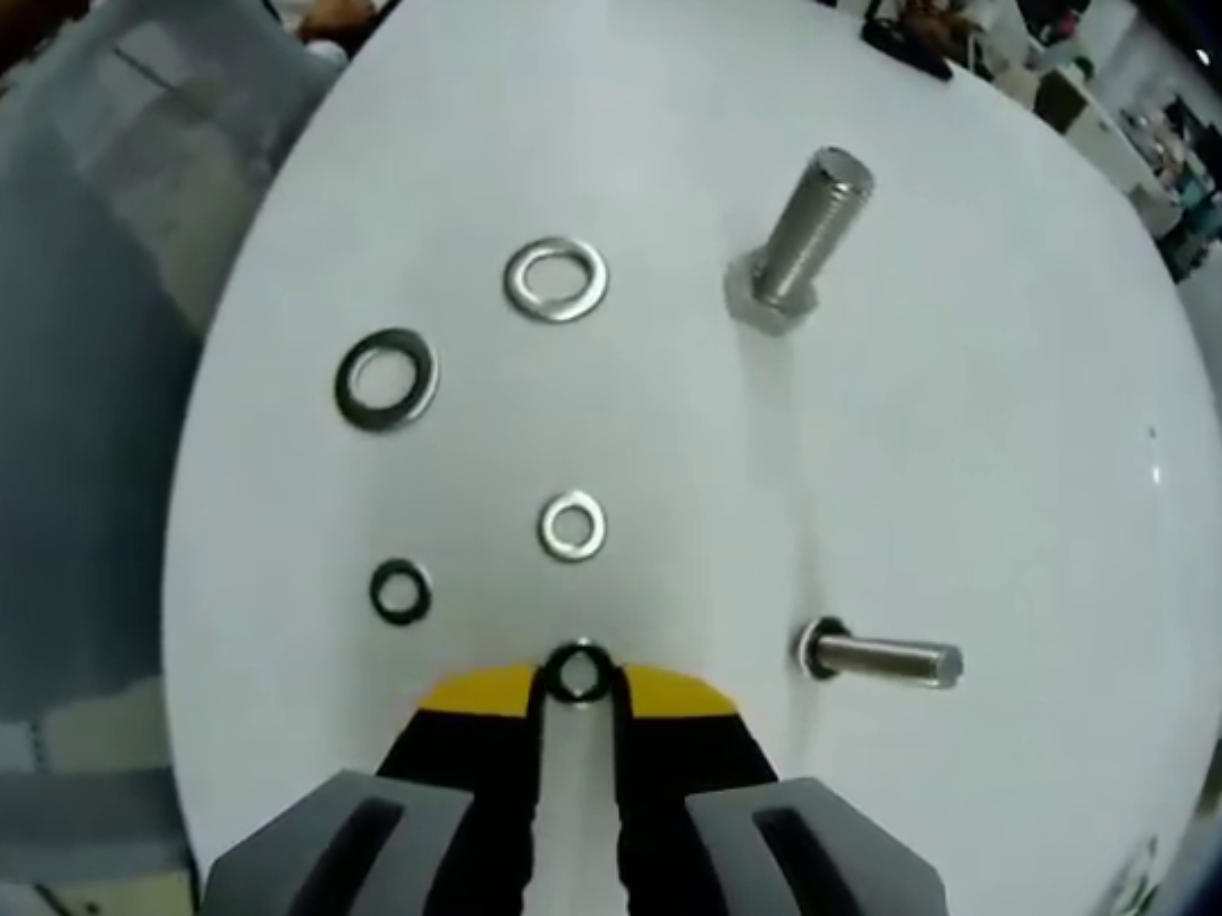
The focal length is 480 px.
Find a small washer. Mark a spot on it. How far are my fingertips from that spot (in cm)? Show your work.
Where the fingertips would meet: at (577, 675), depth ≈ 12.5 cm
Small washer: at (558, 311), depth ≈ 15.3 cm
Forward = object depth − fingertip depth = 15.3 − 12.5 = 2.8 cm
Right of the fingertips ≈ -0.6 cm
Down from the fingertips ≈ -10.9 cm
Straight-line distance = √(forward² + right² + down²) = √(2.8² + (-0.6)² + (-10.9)²) = 11.3 cm
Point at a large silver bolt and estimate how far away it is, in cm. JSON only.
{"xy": [769, 280], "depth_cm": 13.6}
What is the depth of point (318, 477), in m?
0.14
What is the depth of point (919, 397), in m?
0.14
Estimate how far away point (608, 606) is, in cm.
12.7
